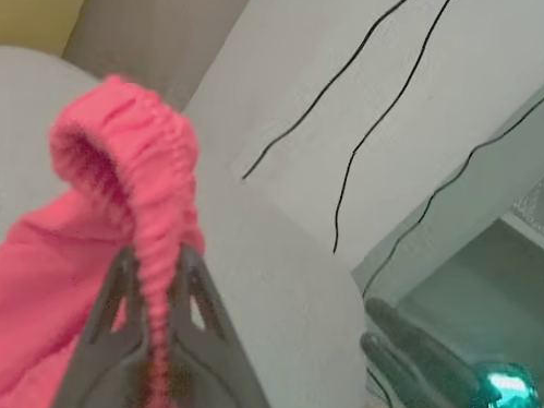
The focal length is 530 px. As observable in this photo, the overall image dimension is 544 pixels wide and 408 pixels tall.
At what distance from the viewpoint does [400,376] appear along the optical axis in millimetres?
270

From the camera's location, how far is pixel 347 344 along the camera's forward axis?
0.516m

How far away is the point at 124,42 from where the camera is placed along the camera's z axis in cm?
84.4

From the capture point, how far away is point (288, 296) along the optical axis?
0.513m

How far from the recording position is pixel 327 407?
1.417 feet

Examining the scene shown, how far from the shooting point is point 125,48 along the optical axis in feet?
2.785

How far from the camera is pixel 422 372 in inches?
10.53

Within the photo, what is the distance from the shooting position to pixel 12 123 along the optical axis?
0.451 metres
